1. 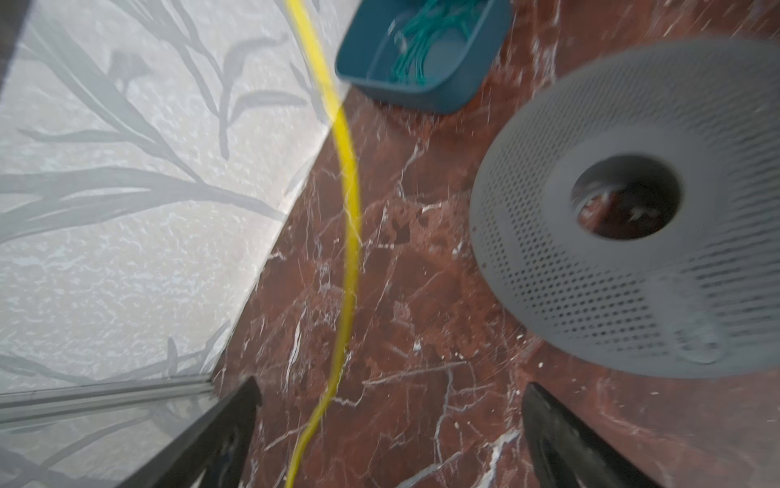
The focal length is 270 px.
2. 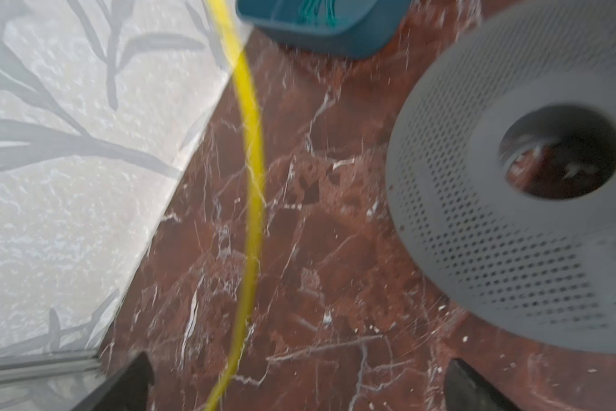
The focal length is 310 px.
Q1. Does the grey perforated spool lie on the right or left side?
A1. right

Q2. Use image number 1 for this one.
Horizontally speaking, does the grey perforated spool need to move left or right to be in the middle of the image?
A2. left

